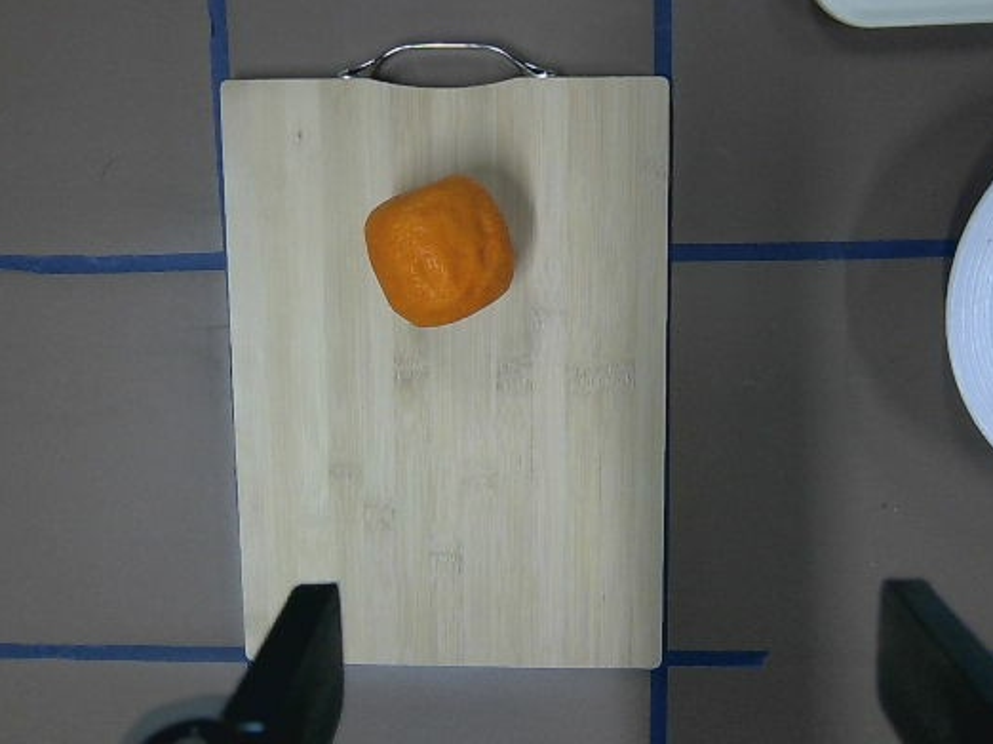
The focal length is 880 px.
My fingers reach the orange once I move 2.2 inches left, 1.8 inches up and 10.4 inches forward.
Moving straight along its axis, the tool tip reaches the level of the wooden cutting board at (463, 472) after 12.8 inches.
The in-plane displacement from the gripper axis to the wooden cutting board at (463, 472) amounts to 2.1 inches left and 3.1 inches down.
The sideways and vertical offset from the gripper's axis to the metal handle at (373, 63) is 3.9 inches left and 5.7 inches up.
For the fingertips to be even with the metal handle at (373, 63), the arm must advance 13.0 inches.
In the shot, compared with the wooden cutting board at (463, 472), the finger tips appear lower.
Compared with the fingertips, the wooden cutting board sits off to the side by 2.1 inches left.
